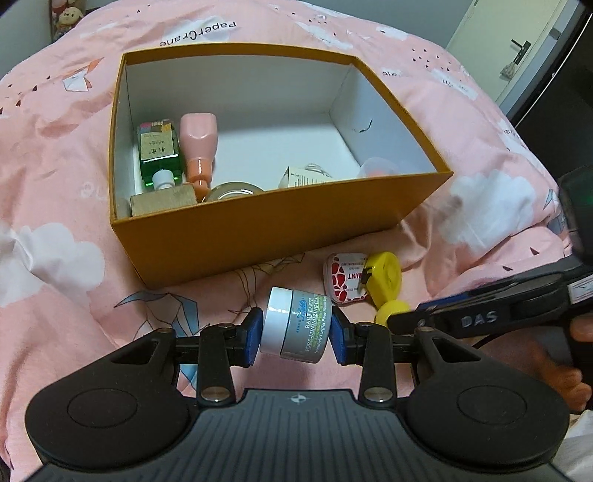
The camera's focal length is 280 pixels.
The distance between the camera and the small jar located at (296, 326) comes out to 0.13 m.
In terms of distance to the camera, between the spot at pixel (216, 385) and the yellow bottle located at (387, 285) the larger belongs to the yellow bottle located at (387, 285).
The real-world distance between the small jar located at (296, 326) and the orange box located at (281, 230) is approximately 0.10 m.
In this image, the depth of the orange box located at (281, 230) is roughly 0.21 m.
From the lens, the spot at pixel (390, 355) is about 0.08 m away.
The z-distance from the camera to the spot at pixel (205, 101) is 0.30 m.
The z-distance from the camera to the spot at pixel (431, 276) is 0.31 m.
